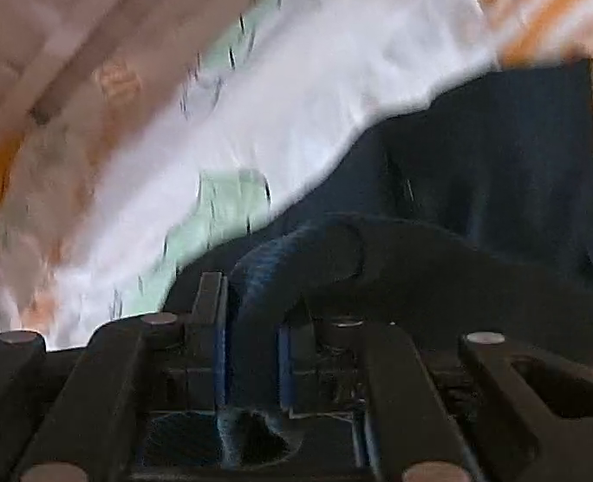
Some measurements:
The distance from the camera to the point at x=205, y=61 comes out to 99.5 cm.
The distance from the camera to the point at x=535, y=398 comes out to 7.5 cm.
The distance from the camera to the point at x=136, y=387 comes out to 8.0 cm.
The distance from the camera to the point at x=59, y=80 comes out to 144.4 cm.
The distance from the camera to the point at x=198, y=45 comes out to 110.0 cm.
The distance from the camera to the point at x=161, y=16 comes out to 126.6 cm.
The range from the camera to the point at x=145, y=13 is 131.0 cm.
